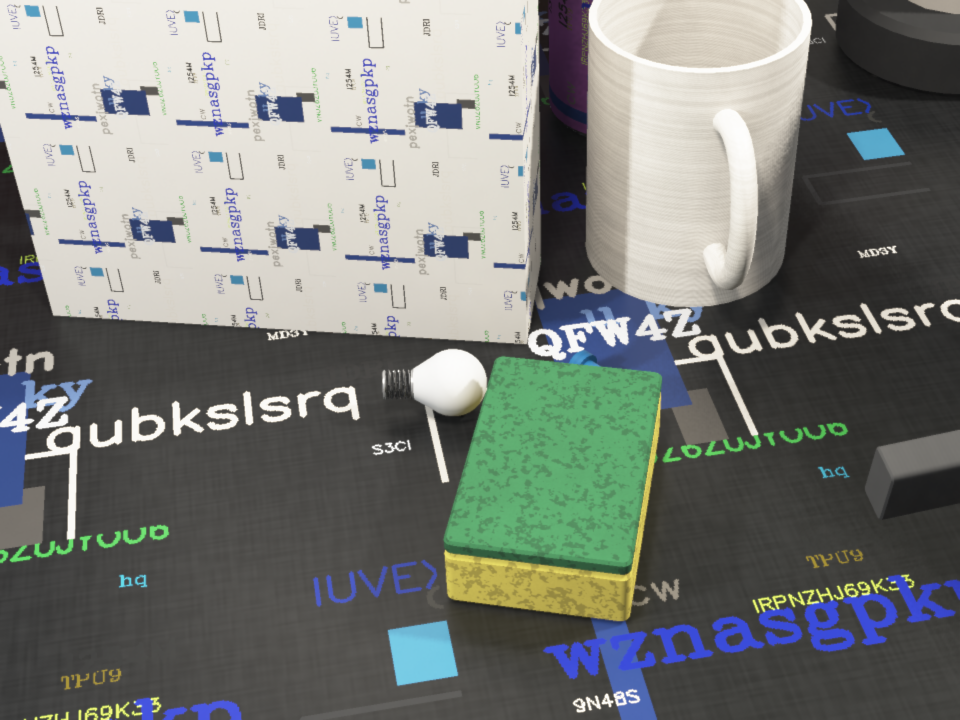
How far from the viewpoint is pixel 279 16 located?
0.553 meters

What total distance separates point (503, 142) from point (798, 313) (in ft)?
0.515

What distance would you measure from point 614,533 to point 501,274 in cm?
14.0

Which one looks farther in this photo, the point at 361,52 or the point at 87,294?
the point at 87,294

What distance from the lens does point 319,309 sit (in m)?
0.641

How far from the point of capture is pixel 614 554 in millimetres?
510

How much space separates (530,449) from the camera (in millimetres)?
549

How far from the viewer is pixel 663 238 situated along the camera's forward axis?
2.079 feet

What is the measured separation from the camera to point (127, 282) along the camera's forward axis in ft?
2.118

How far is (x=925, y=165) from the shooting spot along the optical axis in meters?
0.728

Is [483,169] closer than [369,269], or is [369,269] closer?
[483,169]

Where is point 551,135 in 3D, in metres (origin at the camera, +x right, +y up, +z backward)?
(0.035, 0.110, -0.758)

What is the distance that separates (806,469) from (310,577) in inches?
7.41

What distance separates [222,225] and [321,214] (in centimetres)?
4.2

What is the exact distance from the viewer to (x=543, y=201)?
0.716 m

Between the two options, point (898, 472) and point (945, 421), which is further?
point (945, 421)

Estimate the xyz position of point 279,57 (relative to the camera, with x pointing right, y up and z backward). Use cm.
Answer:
(-7.3, 11.0, -56.4)

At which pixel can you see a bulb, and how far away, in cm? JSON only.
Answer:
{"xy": [441, 383], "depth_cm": 59.1}

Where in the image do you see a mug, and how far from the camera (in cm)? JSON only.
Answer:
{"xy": [691, 142], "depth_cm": 60.1}
